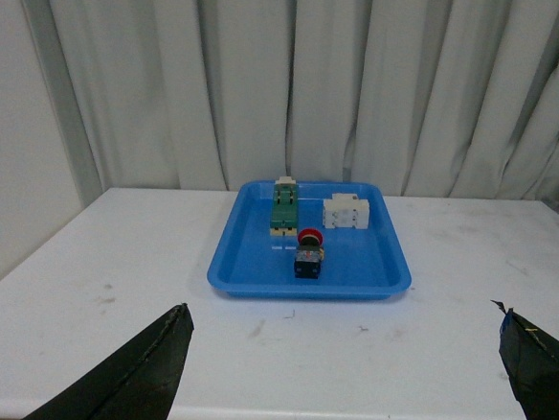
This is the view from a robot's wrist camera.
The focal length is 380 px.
I need the distance between the fingertips and the button near <308, 254>. No need to be exact.

Roughly 17 in

